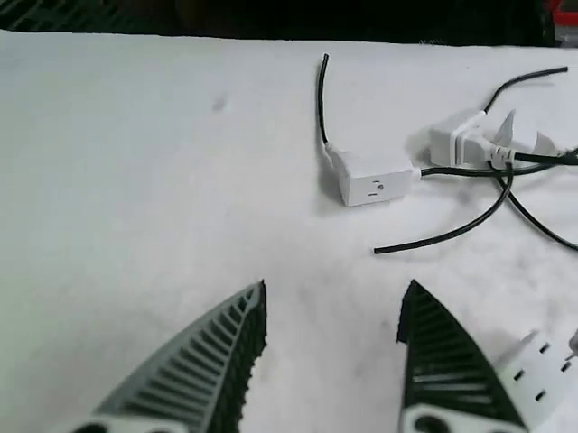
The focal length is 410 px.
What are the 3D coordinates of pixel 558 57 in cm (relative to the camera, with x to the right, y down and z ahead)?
(23.8, -13.2, 35.0)

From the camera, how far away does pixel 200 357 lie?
9.4 centimetres

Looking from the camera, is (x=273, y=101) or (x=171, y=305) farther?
(x=273, y=101)

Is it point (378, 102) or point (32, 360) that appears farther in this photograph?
point (378, 102)

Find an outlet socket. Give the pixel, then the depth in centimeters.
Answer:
(372, 177), 25.4 centimeters

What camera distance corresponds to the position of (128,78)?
34.3 centimetres

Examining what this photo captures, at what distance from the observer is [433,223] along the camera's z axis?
25.2 cm

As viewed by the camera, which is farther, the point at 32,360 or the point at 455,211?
the point at 455,211

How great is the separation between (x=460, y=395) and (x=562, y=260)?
20.1cm

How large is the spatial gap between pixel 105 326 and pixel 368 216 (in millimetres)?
164

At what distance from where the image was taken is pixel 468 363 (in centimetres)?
9.1

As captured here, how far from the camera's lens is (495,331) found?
0.217 m

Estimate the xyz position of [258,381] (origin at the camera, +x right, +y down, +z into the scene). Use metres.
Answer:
(-0.011, 0.084, 0.205)

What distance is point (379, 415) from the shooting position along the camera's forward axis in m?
0.197

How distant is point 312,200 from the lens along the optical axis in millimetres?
265

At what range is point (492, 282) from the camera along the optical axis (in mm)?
232

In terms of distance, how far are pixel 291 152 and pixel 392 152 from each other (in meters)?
0.072

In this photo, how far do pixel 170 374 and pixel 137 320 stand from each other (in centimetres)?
14.6
